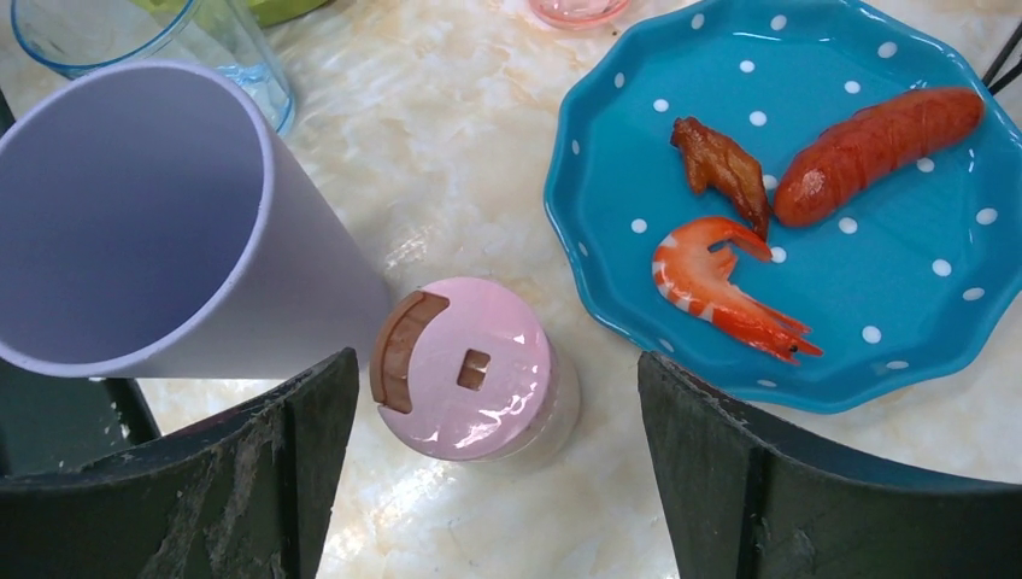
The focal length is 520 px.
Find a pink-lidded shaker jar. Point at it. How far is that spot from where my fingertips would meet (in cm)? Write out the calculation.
Where the fingertips would meet: at (497, 365), depth: about 14.9 cm
Pink-lidded shaker jar: at (473, 368), depth: about 12.9 cm
Forward = object depth - fingertip depth = 12.9 - 14.9 = -2.0 cm
Right of the fingertips: about -0.6 cm
Down from the fingertips: about -0.2 cm
Distance = sqrt(forward^2 + right^2 + down^2) = sqrt((-2.0)^2 + (-0.6)^2 + (-0.2)^2) = 2.1 cm
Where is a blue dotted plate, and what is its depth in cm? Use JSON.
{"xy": [892, 276], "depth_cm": 21.8}
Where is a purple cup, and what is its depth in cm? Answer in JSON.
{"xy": [145, 229], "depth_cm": 17.7}
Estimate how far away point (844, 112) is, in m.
0.241
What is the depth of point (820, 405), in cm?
19.3
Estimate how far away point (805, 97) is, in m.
0.245
